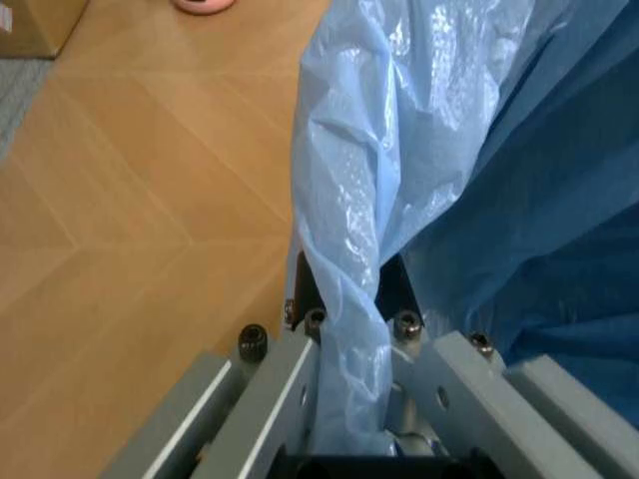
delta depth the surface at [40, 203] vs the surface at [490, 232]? 409 mm
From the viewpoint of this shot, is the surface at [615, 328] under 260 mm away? Yes
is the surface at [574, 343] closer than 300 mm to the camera Yes
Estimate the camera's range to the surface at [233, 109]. 776 mm
